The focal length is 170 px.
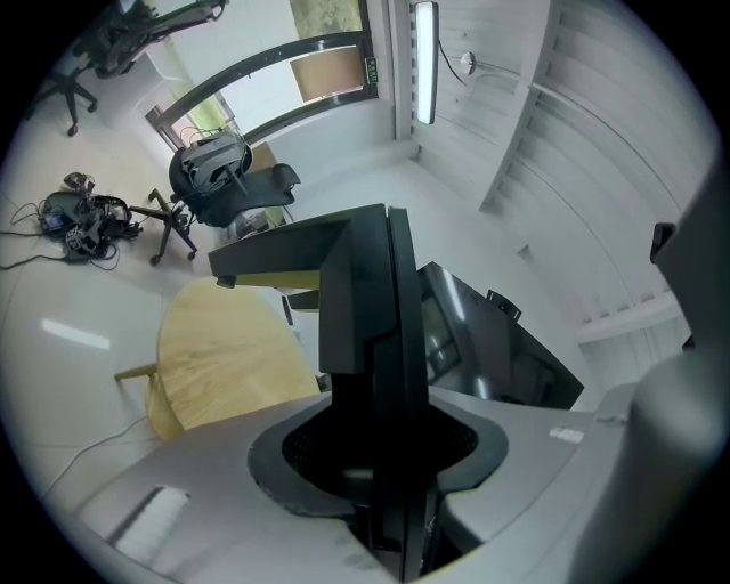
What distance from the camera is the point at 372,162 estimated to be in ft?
5.90

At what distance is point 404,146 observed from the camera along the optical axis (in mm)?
1780

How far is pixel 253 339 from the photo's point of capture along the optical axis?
0.42m

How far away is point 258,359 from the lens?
38.8 centimetres

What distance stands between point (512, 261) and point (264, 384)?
192.0cm

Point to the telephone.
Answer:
(368, 332)

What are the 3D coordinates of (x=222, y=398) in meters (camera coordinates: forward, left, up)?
(0.224, 0.260, -0.191)

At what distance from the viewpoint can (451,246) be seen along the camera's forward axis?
55.65 inches

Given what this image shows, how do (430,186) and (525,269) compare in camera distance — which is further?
(430,186)

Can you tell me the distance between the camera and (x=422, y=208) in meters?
1.60

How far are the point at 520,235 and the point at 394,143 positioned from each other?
189.3 centimetres

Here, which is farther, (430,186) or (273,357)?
(430,186)

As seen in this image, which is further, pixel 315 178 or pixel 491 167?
pixel 315 178

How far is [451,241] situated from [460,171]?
3.062 ft

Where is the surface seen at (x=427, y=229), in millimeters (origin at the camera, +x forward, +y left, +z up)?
(1500, -551, 583)

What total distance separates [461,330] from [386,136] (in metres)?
2.47

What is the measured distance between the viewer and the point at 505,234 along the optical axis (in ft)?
4.61

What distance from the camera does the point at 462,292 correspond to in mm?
922
